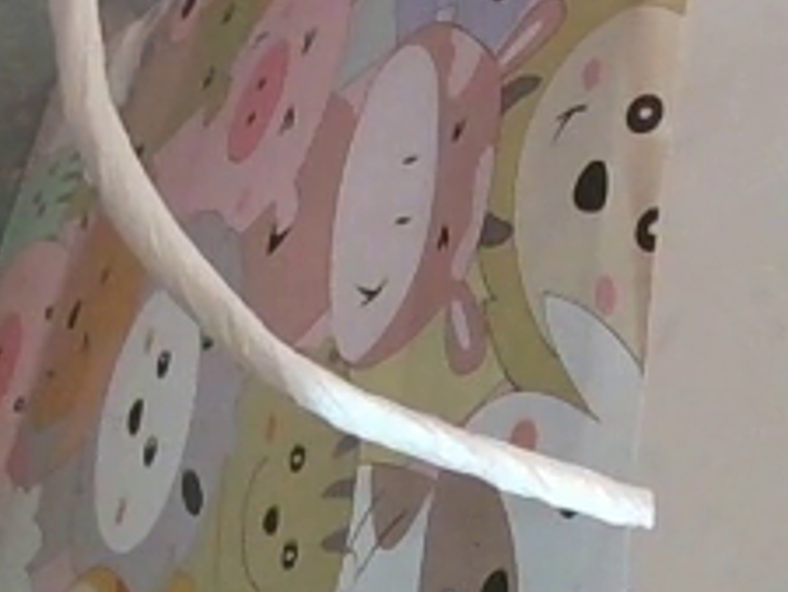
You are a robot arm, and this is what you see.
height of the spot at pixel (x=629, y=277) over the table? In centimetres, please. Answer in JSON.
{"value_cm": 26.5}

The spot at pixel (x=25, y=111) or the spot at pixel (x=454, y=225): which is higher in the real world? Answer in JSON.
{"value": "spot at pixel (x=454, y=225)"}

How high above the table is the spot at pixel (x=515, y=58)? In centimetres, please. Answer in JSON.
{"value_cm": 23.6}

